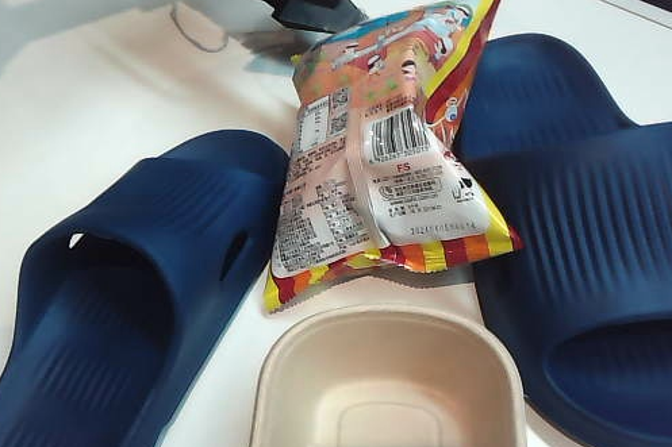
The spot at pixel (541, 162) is 7.1 centimeters above the work surface.
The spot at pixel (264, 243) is 1.6 centimeters above the work surface.
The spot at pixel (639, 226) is 6.3 centimeters above the work surface.
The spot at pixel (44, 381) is 2.6 centimeters above the work surface.
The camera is 31.0 centimeters above the work surface.
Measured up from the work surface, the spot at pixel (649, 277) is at 5.5 centimeters.
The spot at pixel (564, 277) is 5.1 centimeters above the work surface.
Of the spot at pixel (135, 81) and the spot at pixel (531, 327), the spot at pixel (531, 327) is higher.
